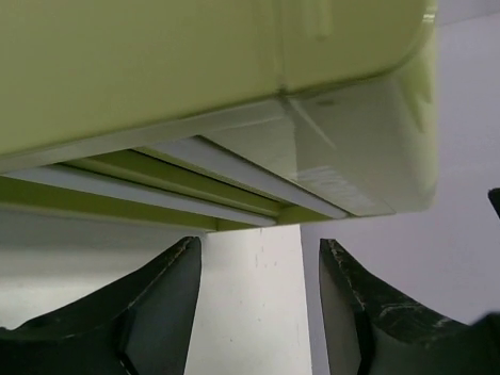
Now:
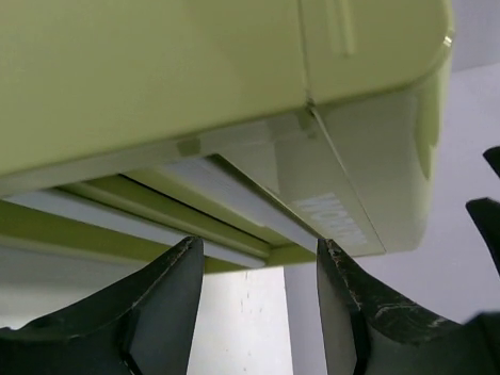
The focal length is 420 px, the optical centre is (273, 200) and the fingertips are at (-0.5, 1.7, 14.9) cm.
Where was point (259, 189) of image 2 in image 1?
[252, 163]
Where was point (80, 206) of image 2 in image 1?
[84, 179]
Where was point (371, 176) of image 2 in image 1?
[365, 150]
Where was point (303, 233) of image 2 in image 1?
[307, 198]
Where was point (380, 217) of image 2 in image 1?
[382, 185]
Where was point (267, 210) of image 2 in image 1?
[266, 179]
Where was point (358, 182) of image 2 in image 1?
[351, 156]
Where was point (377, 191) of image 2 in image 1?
[374, 163]
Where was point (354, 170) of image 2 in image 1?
[344, 147]
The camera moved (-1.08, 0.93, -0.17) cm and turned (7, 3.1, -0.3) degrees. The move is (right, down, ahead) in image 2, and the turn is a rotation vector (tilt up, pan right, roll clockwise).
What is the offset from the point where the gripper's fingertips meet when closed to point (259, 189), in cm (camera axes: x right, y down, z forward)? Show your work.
Match in image 1: (252, 163)
Lens distortion: small
Without the rotation = (252, 163) rotated by (-7, -3.1, 0.3) degrees = (229, 214)
Disparity in x = 229 - 259 = -30 px
Pixels from centre = 229 - 273 = -44 px
Depth = (focal length × move right - pixels from centre × move ahead) / disparity = (420 × (-1.08) - (-44) × (-0.17)) / (-30) = (-453.6 - 7.48) / (-30) = -461.08 / (-30) = 15.4 cm
Right of the camera = (x - centre x) × depth / focal length = (259 - 273) × 15.4 / 420 = -0.5 cm
Down from the camera = (y - centre y) × depth / focal length = (189 - 200) × 15.4 / 420 = -0.4 cm
From the fingertips = (right, down, depth) - fingertips = (-0.5, -0.4, 15.4) - (-0.5, 1.7, 14.9) = (0.0, -2.1, 0.5) cm
Between the fingers? no
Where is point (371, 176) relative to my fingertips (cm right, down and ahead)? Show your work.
Match in image 1: (365, 150)
Lens distortion: small
Without the rotation = (365, 150) rotated by (-7, -3.1, 0.3) degrees = (341, 202)
Disparity in x = 341 - 371 = -30 px
Pixels from centre = 341 - 273 = 68 px
Depth = (focal length × move right - pixels from centre × move ahead) / disparity = (420 × (-1.08) - 68 × (-0.17)) / (-30) = (-453.6 - (-11.56)) / (-30) = -442.04 / (-30) = 14.7 cm
Right of the camera = (x - centre x) × depth / focal length = (371 - 273) × 14.7 / 420 = 3.4 cm
Down from the camera = (y - centre y) × depth / focal length = (176 - 200) × 14.7 / 420 = -0.8 cm
From the fingertips = (right, down, depth) - fingertips = (3.4, -0.8, 14.7) - (-0.5, 1.7, 14.9) = (3.9, -2.5, -0.2) cm
Between the fingers? no
